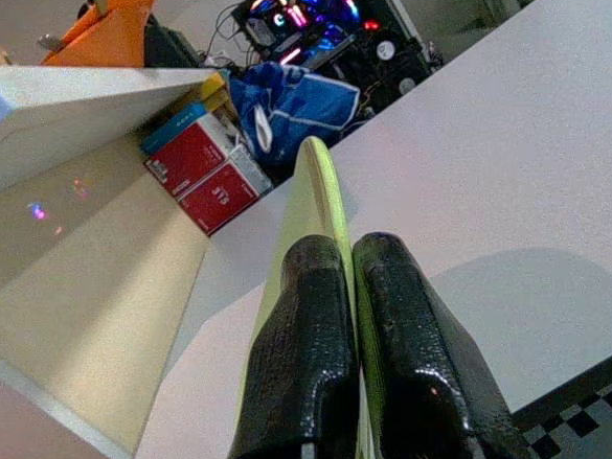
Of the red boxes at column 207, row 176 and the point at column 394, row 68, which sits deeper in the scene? The point at column 394, row 68
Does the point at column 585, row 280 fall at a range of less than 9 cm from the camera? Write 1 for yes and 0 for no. 0
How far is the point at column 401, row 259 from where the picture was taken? 8.1 cm
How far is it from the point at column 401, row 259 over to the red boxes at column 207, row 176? 88.4 cm
